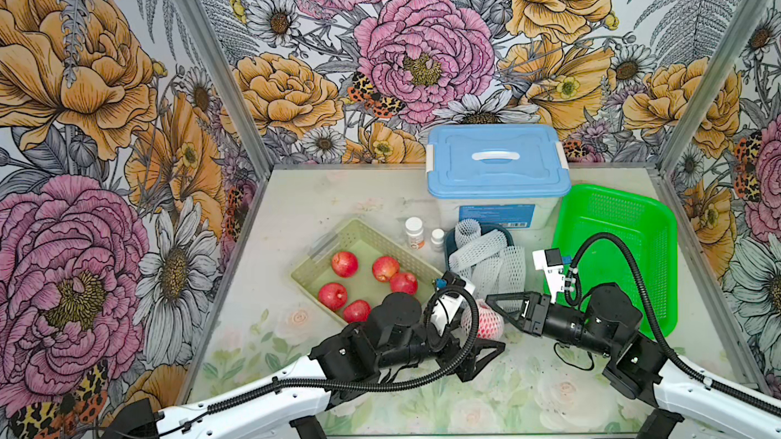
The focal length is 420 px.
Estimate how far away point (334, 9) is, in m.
0.929
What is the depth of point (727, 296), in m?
1.014
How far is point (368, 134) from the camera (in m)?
1.200
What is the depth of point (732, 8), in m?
0.927
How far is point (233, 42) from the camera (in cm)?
98.3
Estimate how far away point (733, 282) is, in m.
0.992
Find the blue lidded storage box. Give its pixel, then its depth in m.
(513, 176), 0.976 m
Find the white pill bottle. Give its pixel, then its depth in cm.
(414, 225), 101.7 cm
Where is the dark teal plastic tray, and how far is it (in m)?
(450, 242), 1.003 m
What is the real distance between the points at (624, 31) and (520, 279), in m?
0.619
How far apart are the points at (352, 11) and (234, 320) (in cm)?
74.0
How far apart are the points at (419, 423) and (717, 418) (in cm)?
50.2
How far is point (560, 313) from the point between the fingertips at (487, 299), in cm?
12.3
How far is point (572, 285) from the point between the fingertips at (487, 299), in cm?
14.4
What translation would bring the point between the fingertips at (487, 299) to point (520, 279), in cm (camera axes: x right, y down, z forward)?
8.6, -0.2, 17.7
